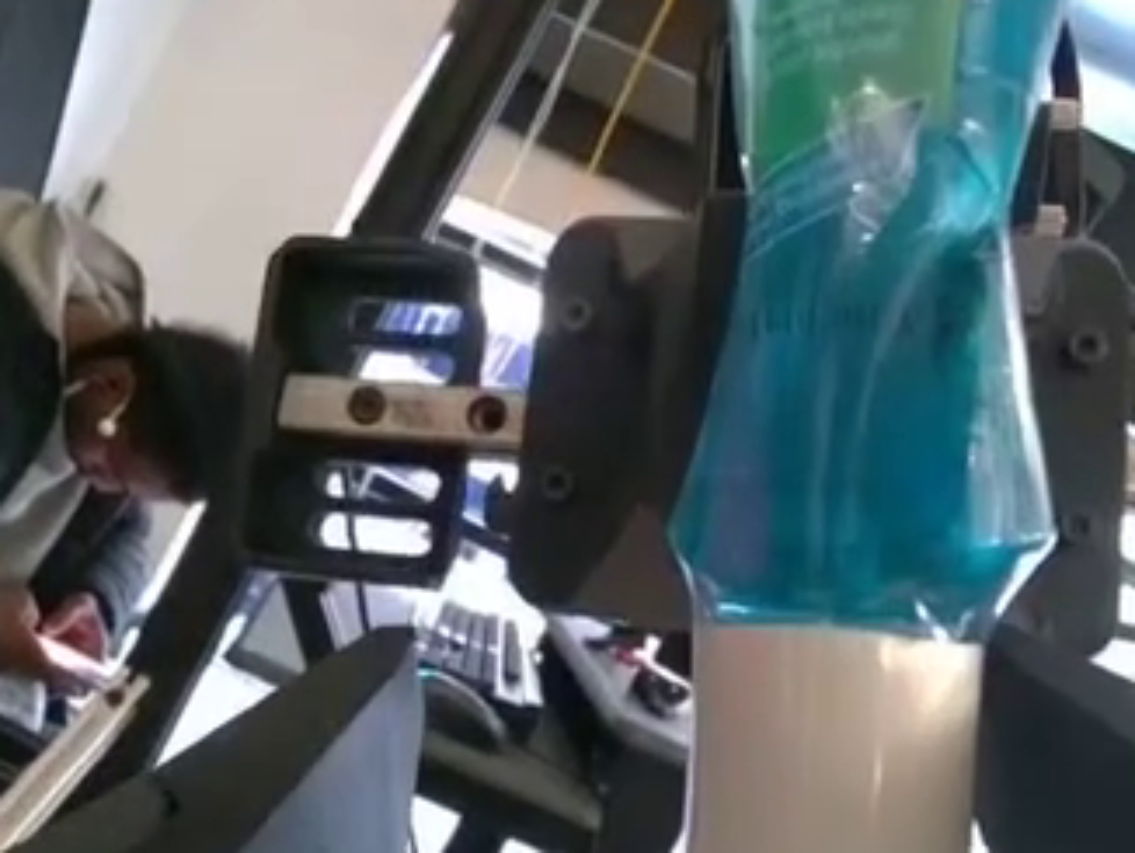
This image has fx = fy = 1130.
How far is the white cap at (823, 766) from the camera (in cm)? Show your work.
Actual size ~ 2.5 cm
Edges: (690, 762), (972, 771)
Size in the image = sqrt((972 - 690)**2 + (771 - 762)**2) = 282 px
Distance = focal length * actual size / size in the image = 1130 * 2.5 / 282 = 10.0 cm
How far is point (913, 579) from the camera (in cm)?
9.4
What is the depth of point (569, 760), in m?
1.060
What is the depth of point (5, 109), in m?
2.619
